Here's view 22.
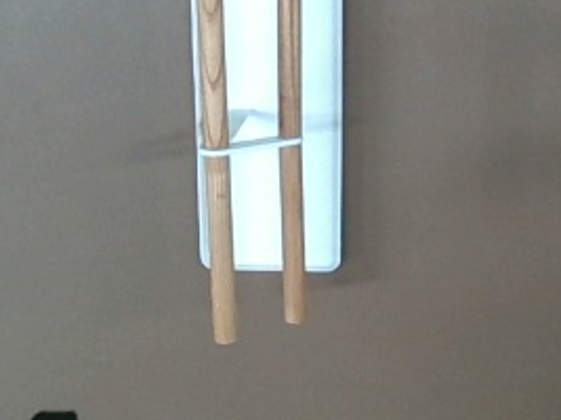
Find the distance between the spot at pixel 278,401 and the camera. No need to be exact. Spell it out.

sixty-seven centimetres

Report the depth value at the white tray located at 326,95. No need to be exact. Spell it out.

fifty-eight centimetres

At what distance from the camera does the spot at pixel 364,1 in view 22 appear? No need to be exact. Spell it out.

fifty-seven centimetres

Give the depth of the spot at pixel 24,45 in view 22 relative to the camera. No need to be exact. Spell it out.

sixty centimetres

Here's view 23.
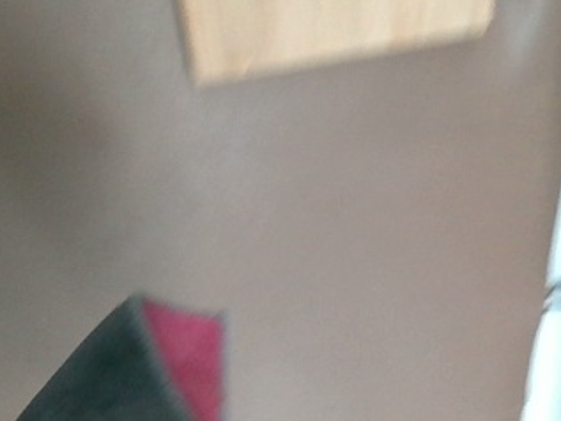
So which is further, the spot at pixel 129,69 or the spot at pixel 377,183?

the spot at pixel 377,183

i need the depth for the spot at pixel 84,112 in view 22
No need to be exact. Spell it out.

sixty-one centimetres

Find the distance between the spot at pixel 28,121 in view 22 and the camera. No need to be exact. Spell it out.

sixty-two centimetres

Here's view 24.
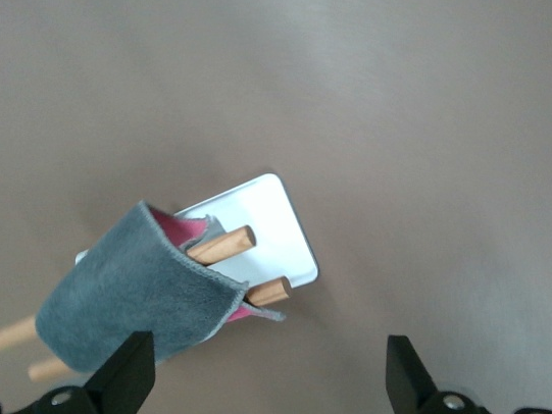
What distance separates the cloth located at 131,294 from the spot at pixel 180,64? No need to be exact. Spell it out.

twenty-two centimetres

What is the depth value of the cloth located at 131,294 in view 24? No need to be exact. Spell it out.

twenty-six centimetres

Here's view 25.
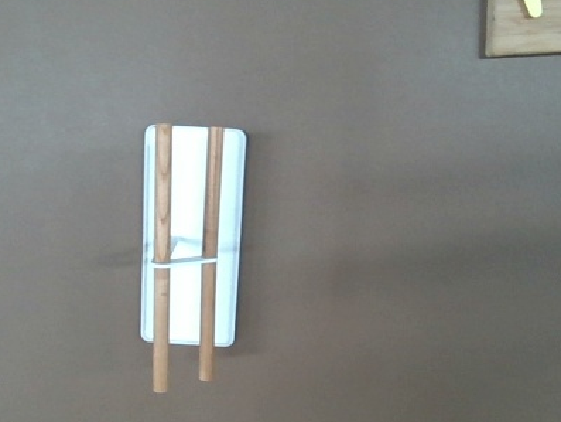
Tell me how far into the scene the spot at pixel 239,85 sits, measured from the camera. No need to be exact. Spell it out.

fifty-eight centimetres

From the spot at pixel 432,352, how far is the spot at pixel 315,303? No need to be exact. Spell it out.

fifteen centimetres

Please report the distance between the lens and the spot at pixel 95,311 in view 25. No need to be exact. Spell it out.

sixty centimetres

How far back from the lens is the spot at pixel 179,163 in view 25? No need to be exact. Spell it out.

fifty-eight centimetres

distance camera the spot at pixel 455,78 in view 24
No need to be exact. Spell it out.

thirty-one centimetres

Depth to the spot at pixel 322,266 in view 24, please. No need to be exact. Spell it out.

thirty-seven centimetres

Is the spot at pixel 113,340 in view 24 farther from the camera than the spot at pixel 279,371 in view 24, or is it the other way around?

the spot at pixel 279,371 in view 24

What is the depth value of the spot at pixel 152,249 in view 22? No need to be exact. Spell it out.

sixty-four centimetres

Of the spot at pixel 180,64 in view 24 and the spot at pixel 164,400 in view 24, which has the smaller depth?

the spot at pixel 180,64 in view 24

